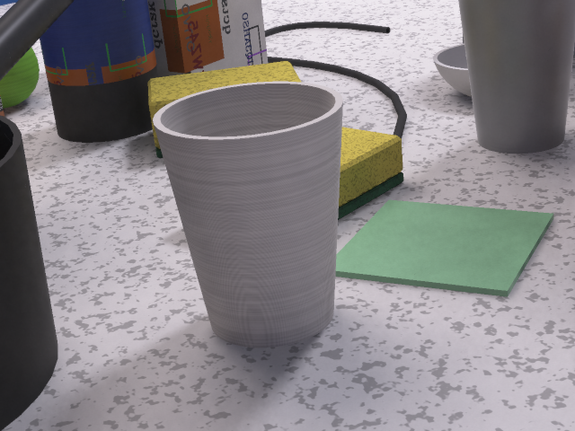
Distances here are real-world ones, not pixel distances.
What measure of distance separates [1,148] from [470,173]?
0.267 metres

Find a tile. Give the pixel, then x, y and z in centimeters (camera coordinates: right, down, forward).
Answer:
(444, 247), at (7.4, 1.5, 50.3)

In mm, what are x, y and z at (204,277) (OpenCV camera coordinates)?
(-34, 26, 434)

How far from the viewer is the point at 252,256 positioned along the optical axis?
41.5 centimetres

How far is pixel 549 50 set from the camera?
23.24 inches

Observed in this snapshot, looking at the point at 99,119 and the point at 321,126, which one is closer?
the point at 321,126

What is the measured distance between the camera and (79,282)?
51.4cm

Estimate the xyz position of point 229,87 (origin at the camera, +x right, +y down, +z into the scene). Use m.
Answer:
(-0.025, -0.055, 0.457)

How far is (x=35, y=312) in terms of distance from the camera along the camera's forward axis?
0.416 metres

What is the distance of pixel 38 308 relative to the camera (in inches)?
16.49

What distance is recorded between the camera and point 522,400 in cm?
38.2

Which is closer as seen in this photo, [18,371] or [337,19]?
[18,371]

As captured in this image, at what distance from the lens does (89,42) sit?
27.30 inches

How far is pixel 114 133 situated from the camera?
0.718 meters

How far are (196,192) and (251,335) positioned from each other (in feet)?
0.218

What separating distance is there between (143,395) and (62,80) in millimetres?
351

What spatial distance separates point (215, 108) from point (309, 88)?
4.2cm

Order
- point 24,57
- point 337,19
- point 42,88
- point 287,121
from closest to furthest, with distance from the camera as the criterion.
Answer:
1. point 287,121
2. point 24,57
3. point 42,88
4. point 337,19
